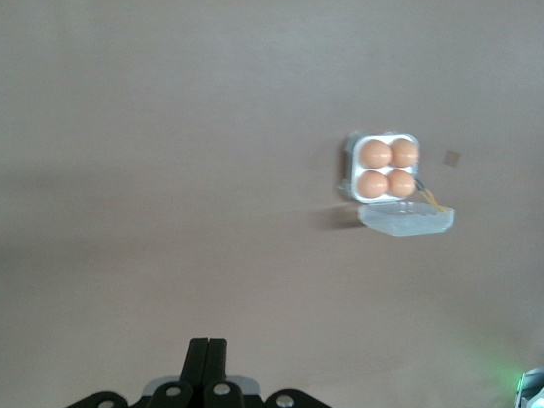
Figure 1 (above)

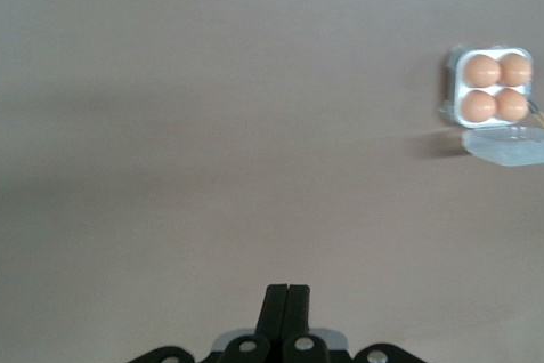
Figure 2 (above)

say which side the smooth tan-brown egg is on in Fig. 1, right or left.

Right.

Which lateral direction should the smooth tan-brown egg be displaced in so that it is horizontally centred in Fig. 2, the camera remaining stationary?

Left.

